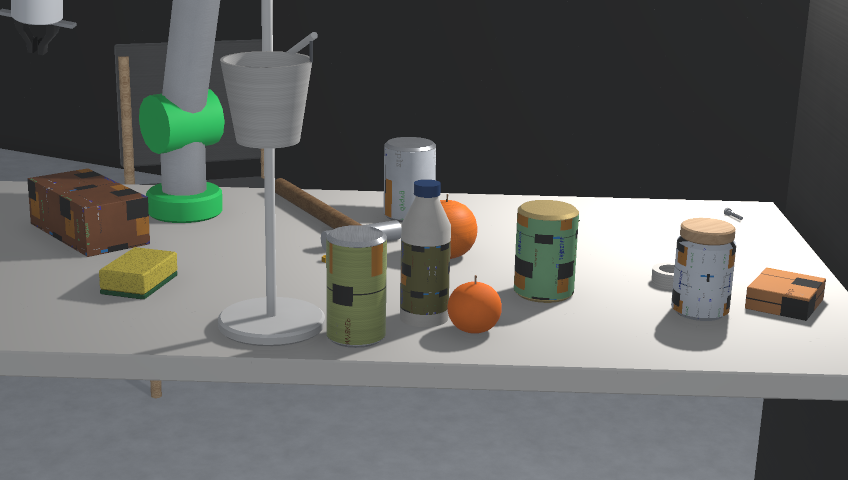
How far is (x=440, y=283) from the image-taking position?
4.773 feet

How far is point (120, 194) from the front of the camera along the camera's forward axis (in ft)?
5.597

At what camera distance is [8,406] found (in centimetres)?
325.6

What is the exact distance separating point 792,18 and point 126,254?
2.988 meters

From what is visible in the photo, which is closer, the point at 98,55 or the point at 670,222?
the point at 670,222

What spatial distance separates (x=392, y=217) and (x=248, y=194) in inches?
9.95

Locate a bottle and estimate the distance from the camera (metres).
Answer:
(425, 258), 1.439 metres

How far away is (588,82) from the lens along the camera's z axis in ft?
14.453

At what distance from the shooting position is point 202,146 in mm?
1818

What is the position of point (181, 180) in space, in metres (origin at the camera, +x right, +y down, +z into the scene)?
(-0.342, -0.084, 1.812)

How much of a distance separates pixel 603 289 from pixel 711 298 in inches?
6.08

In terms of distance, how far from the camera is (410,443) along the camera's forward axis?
3.115m

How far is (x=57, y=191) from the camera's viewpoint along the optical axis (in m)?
1.712

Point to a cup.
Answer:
[267,96]

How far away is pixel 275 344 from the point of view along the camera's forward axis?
1.400m

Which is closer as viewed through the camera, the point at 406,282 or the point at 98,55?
the point at 406,282

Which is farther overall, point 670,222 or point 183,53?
point 670,222

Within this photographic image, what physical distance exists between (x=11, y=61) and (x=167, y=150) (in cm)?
405.5

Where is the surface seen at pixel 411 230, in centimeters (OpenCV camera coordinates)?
(-1.4, -1.1, 143.5)
